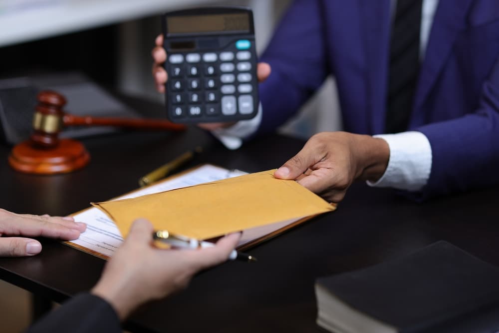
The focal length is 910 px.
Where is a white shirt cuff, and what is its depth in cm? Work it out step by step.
Position in the image: (406, 162)
Endpoints: (398, 188), (415, 131)
Size in pixels = √((415 − 398)² + (188 − 131)²) = 59 px
True size ≈ 7.1 cm
Distance from the camera = focal length × true size / size in pixels = 910 × 7.1 / 59 = 109.5 cm
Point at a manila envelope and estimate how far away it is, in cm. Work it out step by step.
Position in the image: (219, 205)
Endpoints: (92, 203), (333, 205)
Size in pixels = √((333 − 92)² + (205 − 203)²) = 241 px
True size ≈ 23.6 cm
Distance from the camera = focal length × true size / size in pixels = 910 × 23.6 / 241 = 89.1 cm
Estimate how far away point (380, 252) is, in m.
0.96
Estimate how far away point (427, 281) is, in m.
0.85
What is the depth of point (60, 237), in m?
0.95
